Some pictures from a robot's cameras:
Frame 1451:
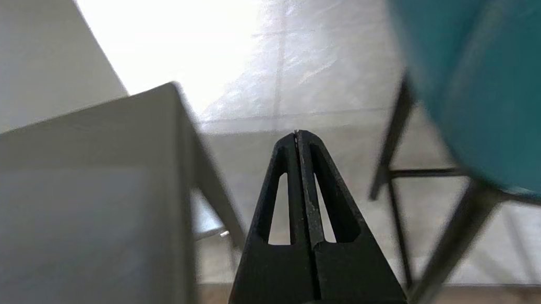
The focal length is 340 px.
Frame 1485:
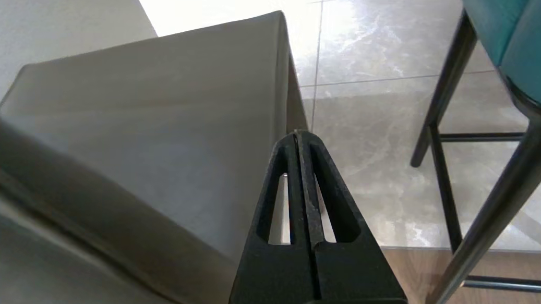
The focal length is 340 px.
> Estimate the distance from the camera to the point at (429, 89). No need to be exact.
1079 mm.
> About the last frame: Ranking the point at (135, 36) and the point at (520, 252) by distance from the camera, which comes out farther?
The point at (135, 36).
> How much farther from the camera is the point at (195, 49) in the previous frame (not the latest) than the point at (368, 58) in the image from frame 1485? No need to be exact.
404 mm.
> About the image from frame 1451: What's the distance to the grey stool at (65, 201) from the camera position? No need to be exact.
265 mm.
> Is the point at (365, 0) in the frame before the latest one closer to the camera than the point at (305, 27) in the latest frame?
Nope.
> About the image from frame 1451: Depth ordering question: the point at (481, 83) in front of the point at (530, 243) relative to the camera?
Yep.
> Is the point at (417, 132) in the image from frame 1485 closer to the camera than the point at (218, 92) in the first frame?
Yep.
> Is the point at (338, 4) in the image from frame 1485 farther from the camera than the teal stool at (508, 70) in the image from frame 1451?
Yep.
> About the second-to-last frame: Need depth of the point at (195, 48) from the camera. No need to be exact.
1658 mm.
